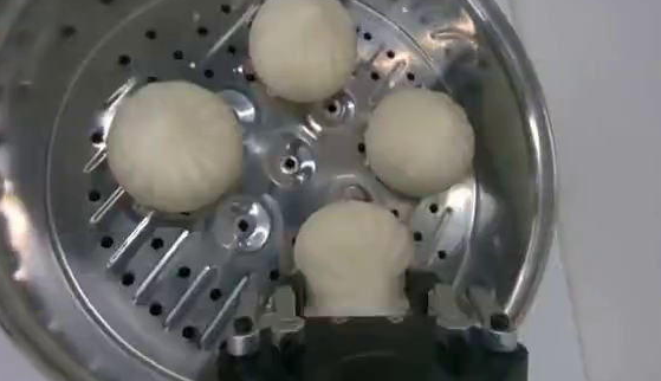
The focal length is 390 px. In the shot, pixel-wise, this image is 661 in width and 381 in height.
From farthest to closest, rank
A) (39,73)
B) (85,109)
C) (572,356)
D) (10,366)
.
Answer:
(572,356) > (10,366) > (85,109) > (39,73)

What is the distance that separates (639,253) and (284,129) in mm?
447

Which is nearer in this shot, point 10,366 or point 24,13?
point 24,13

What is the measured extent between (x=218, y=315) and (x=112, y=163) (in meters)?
0.10

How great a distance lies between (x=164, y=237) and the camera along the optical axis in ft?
0.76

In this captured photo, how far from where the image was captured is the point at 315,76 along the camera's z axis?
23.9 cm

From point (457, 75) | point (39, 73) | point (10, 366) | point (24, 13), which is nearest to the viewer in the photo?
point (24, 13)

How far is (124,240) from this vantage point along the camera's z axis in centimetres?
22.5

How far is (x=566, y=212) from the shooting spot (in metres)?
0.45

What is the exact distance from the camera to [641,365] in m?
0.42

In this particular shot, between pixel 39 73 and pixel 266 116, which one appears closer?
pixel 39 73

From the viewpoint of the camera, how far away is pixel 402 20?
27.7 centimetres

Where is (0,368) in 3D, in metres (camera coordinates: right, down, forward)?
(-0.269, 0.145, 0.319)

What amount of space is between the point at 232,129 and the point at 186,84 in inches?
1.38

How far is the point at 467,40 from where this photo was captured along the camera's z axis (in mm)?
247

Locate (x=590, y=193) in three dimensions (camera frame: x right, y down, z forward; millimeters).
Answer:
(306, 4, 442)

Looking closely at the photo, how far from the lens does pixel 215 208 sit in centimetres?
24.2

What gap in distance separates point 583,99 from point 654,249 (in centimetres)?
19.4

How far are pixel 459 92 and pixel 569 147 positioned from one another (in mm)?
275

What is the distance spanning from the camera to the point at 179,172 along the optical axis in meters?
0.20

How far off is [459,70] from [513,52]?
1.54 inches

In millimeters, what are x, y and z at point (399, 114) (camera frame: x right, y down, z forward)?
(44, -48, 243)

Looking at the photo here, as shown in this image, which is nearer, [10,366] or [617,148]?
[10,366]
